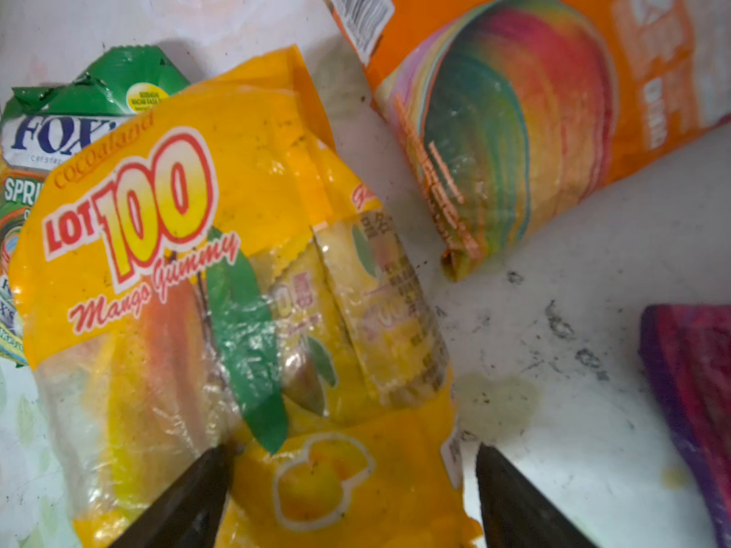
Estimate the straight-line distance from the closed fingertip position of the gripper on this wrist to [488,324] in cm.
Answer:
7.1

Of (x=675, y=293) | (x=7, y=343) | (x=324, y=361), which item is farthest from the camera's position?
(x=7, y=343)

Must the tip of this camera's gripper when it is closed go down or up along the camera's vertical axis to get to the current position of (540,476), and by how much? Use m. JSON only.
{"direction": "down", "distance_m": 0.018}

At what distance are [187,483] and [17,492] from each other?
10.88 inches

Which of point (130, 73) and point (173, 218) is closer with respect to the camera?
point (173, 218)

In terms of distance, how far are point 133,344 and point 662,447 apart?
179 millimetres

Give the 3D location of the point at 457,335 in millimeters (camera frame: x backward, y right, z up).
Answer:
(-124, 36, -24)

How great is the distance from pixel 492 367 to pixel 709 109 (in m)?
0.090

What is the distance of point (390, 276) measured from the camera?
8.2 centimetres

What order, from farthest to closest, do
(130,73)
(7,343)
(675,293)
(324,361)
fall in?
1. (7,343)
2. (130,73)
3. (675,293)
4. (324,361)

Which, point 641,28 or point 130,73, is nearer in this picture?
point 641,28

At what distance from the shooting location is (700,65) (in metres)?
0.080

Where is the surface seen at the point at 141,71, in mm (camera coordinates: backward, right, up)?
(-139, -101, 85)

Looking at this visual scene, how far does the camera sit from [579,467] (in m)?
0.115

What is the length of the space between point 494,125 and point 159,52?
146 millimetres

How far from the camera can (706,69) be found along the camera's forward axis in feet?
0.262

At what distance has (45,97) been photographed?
0.515ft

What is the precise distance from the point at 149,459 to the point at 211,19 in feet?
0.578

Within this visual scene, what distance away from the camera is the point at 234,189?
0.276 feet

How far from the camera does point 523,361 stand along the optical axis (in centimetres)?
11.9

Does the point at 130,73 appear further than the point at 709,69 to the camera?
Yes

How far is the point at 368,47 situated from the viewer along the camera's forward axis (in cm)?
10.4

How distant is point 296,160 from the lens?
81mm

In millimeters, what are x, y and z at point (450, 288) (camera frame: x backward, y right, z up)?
(-125, 33, -6)

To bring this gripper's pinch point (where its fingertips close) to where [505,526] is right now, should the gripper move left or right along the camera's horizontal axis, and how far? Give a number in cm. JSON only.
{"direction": "right", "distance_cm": 4.1}

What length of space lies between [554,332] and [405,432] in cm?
7.2

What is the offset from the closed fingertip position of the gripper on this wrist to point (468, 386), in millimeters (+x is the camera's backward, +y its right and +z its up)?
(-33, 47, 12)
